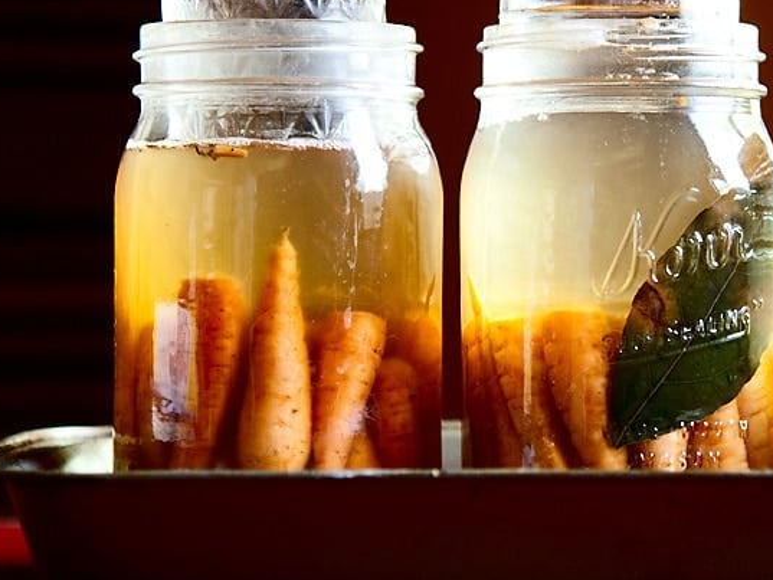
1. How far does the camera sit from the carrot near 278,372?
approx. 79.7cm
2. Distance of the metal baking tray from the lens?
approx. 76.8cm
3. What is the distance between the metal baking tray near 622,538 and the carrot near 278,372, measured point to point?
approx. 11.6cm
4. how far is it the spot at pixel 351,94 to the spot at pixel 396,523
approx. 14.4cm
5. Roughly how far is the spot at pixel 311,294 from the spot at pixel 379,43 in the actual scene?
approx. 8.4cm
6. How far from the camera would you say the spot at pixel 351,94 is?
approx. 83.3cm
